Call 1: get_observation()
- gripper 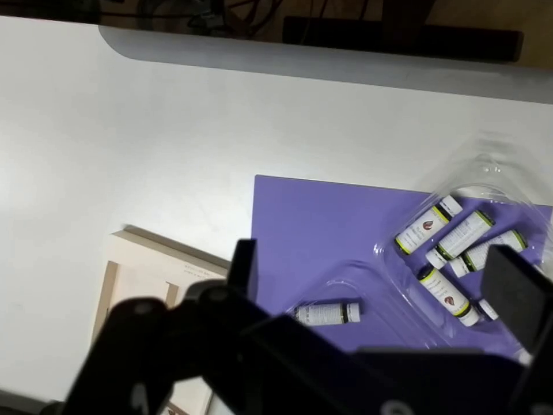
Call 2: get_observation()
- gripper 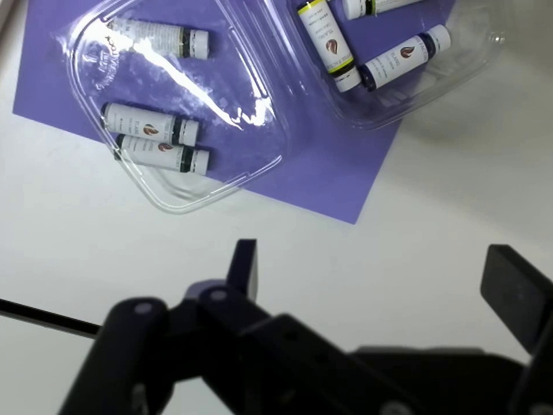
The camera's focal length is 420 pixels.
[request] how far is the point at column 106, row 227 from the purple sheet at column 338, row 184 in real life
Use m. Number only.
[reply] 0.229
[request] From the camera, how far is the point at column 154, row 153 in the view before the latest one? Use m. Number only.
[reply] 0.526
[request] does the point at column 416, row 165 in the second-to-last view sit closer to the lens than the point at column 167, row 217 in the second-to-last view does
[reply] Yep.
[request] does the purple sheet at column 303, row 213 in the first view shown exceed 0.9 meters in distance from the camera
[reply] Nope.
